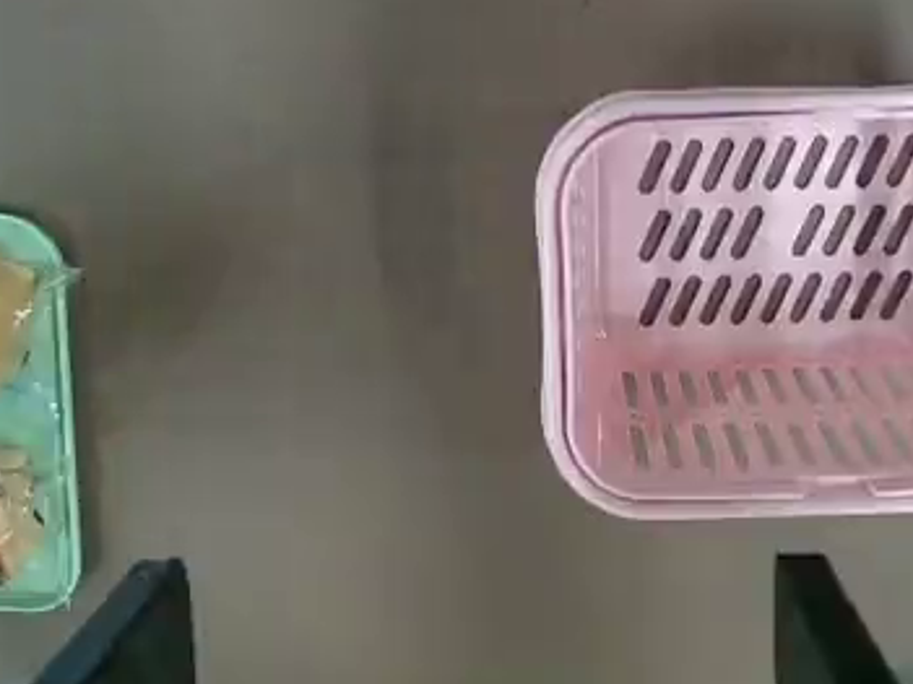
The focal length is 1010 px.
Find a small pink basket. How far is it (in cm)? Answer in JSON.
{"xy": [864, 297], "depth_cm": 60.6}
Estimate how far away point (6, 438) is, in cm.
63.5
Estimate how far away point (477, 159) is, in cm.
59.2
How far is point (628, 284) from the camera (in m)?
0.60
